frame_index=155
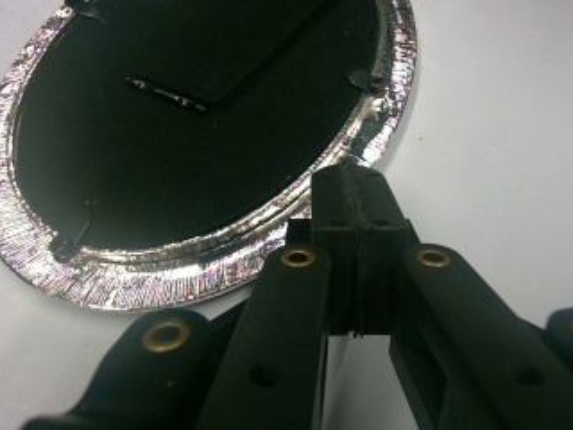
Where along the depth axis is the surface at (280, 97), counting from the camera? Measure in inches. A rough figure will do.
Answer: 5
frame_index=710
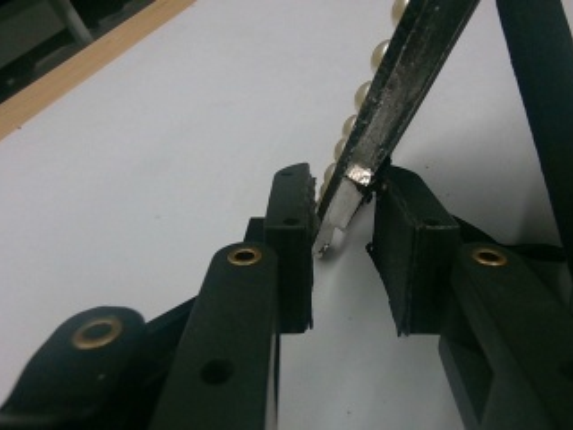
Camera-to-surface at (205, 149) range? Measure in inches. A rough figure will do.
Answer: 10
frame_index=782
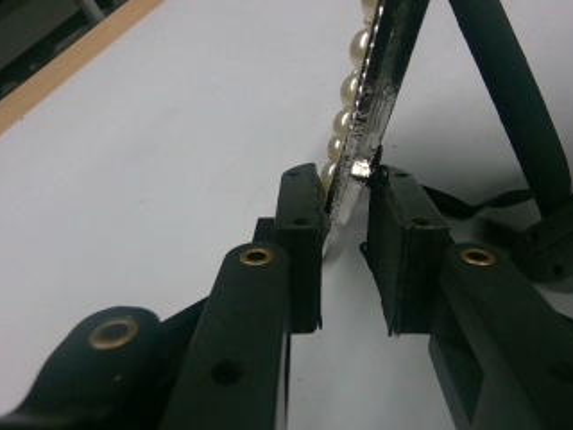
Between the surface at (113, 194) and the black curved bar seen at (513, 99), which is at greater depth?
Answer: surface at (113, 194)
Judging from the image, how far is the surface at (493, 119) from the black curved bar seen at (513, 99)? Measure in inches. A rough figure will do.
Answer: 4
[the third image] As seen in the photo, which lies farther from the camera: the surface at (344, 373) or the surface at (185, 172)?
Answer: surface at (185, 172)
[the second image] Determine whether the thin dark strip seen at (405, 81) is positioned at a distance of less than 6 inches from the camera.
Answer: yes
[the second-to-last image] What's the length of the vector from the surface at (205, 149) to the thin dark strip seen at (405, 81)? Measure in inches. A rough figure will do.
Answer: 7
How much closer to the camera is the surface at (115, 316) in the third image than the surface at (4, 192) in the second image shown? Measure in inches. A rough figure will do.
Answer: 8
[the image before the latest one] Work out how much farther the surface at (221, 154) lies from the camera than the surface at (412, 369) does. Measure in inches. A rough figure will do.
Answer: 4
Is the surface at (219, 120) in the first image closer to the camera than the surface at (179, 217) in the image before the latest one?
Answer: yes
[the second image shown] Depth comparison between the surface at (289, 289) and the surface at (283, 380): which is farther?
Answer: surface at (283, 380)
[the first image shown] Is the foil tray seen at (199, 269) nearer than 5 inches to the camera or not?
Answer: yes
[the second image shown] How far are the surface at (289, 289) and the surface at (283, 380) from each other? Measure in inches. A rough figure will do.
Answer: 3
